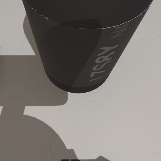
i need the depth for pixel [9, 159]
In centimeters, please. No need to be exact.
11 cm.

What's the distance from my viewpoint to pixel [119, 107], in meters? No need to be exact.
0.13 m.

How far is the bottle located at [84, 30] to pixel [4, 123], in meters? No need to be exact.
0.09 m.

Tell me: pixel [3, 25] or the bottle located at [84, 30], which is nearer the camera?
The bottle located at [84, 30].

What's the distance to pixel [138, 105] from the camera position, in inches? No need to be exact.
5 in.

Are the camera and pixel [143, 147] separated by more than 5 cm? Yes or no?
Yes.

